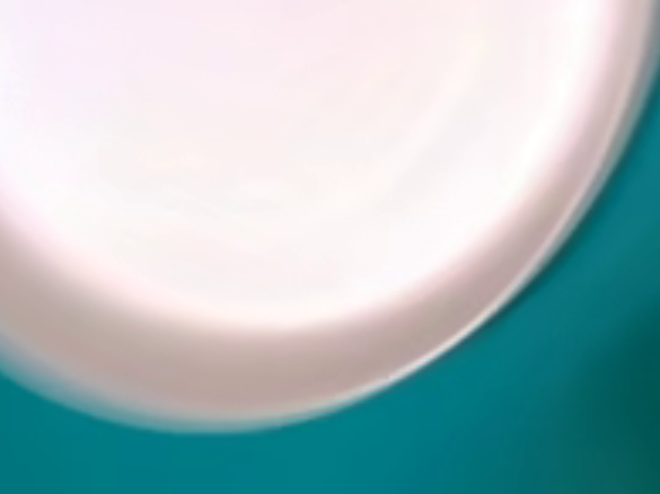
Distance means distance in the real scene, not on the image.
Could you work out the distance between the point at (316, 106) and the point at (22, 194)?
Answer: Close to 2.8 inches.
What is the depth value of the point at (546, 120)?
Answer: Roughly 7.8 inches from the viewpoint.
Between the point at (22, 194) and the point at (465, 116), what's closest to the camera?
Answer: The closer one is the point at (465, 116).
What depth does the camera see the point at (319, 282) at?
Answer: I'd estimate 8.8 inches.
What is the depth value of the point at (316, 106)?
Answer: I'd estimate 8.8 inches.
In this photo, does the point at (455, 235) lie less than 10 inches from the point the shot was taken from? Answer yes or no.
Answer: yes
